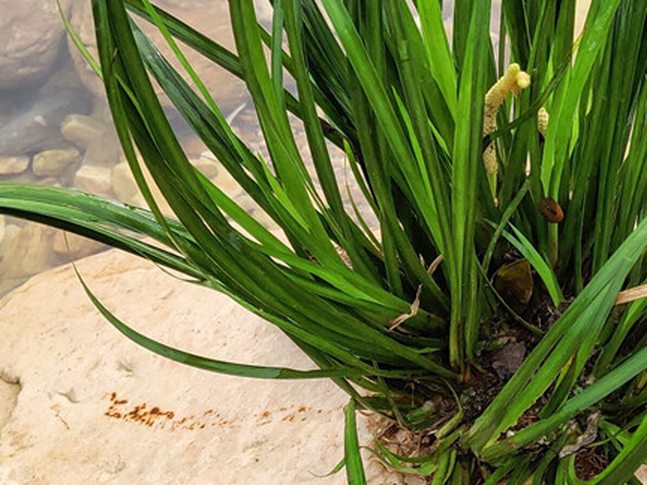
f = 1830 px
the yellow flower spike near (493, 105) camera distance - 60.7 centimetres.
